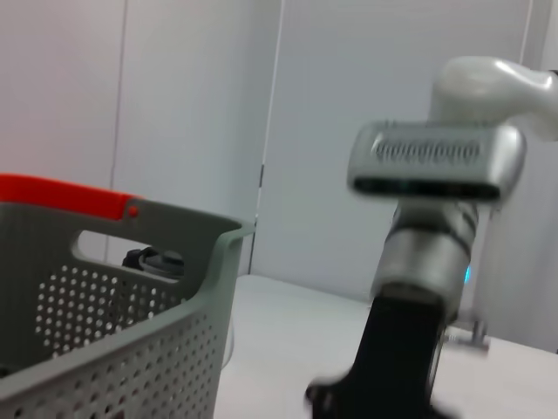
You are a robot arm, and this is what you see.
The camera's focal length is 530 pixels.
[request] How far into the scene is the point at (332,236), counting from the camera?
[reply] 93.4 centimetres
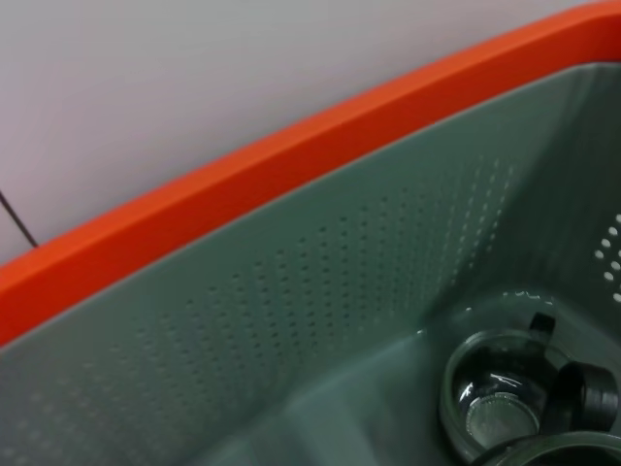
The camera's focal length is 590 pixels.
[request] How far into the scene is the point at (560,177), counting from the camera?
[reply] 29.8 centimetres
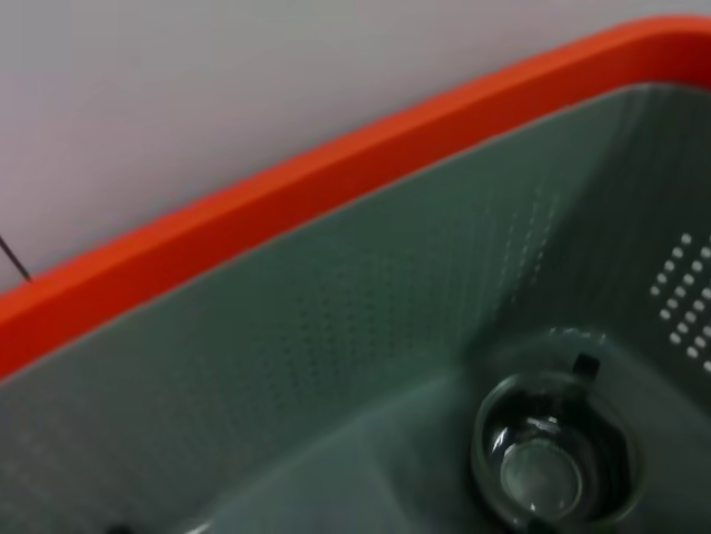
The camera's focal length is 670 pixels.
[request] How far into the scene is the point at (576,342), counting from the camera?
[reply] 37.8 centimetres
